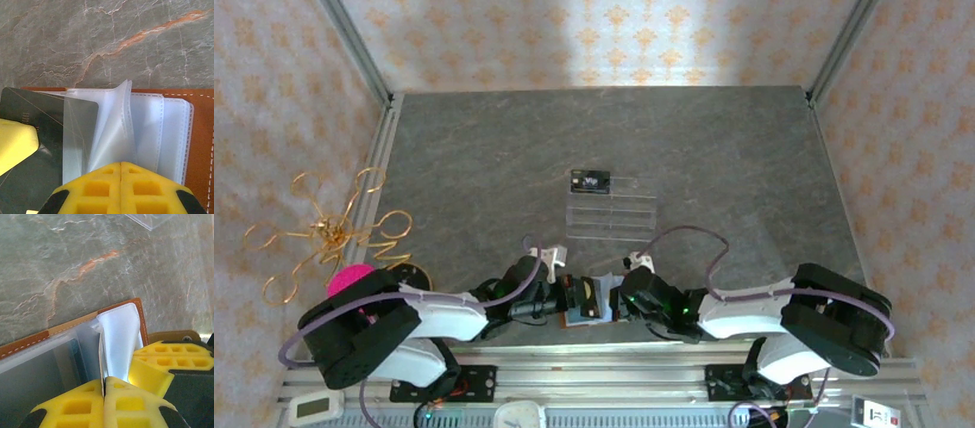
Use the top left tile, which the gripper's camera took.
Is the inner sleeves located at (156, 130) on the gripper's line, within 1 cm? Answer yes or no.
no
